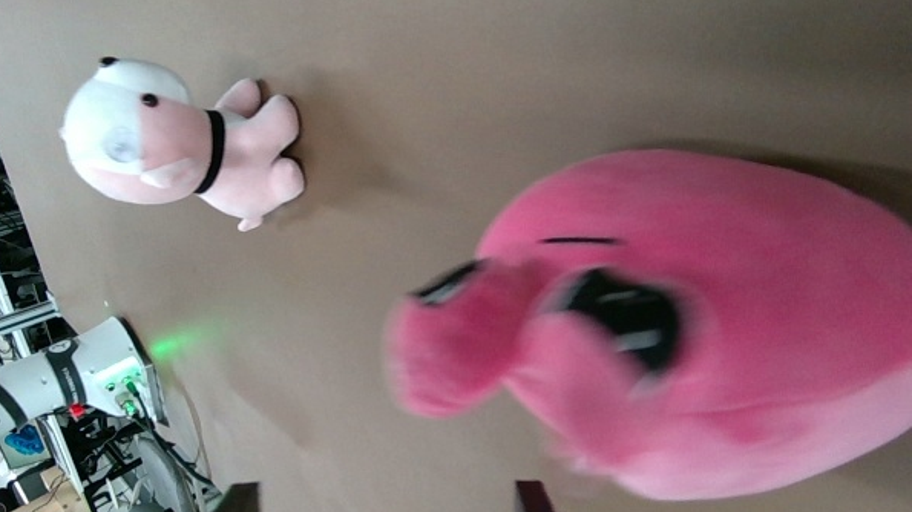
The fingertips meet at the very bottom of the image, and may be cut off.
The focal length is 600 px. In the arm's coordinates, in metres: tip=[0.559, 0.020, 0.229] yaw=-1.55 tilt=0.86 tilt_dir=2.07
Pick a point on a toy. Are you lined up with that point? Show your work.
Toy: at (143, 146)
Going straight down, the gripper lands at: (714, 259)
Error right in the picture ≈ -0.361 m
Error up in the picture ≈ 0.025 m
Picture right, in the arm's axes = (cos(yaw), sin(yaw)) = (cos(-1.55), sin(-1.55)) = (0.021, -1.000)
Picture up, in the arm's axes = (-sin(yaw), cos(yaw)) = (1.000, 0.021)
Move = error right · picture right + error up · picture up = -0.361 · (0.021, -1.000) + 0.025 · (1.000, 0.021) = (0.017, 0.362) m
New position = tip + move = (0.559, 0.020) + (0.017, 0.362) = (0.576, 0.382) m
Distance to move = √(0.017² + 0.362²) = 0.362 m
Lined up (within 0.02 m)? 0.362 ≥ 0.02, so no
